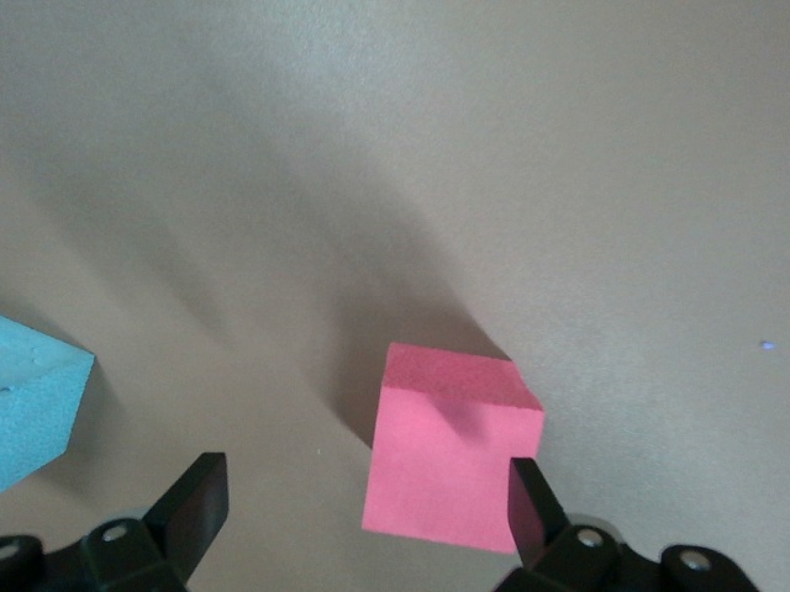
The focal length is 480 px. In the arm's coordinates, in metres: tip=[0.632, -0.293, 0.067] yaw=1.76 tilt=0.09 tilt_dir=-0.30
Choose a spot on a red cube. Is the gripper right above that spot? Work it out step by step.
Red cube: pixel (449, 463)
Where the gripper would land: (372, 464)
Offset right in the picture ≈ 0.028 m
Offset up in the picture ≈ 0.002 m
Picture right, in the arm's axes = (cos(yaw), sin(yaw)) = (cos(1.76), sin(1.76)) = (-0.188, 0.982)
Picture up, in the arm's axes = (-sin(yaw), cos(yaw)) = (-0.982, -0.188)
Move = offset right × picture right + offset up × picture up = 0.028 × (-0.188, 0.982) + 0.002 × (-0.982, -0.188) = (-0.007, 0.027) m
New position = tip + move = (0.632, -0.293) + (-0.007, 0.027) = (0.625, -0.266) m
Distance to move = √((-0.007)² + 0.027²) = 0.028 m
Lined up (within 0.02 m)? 0.028 ≥ 0.02, so no
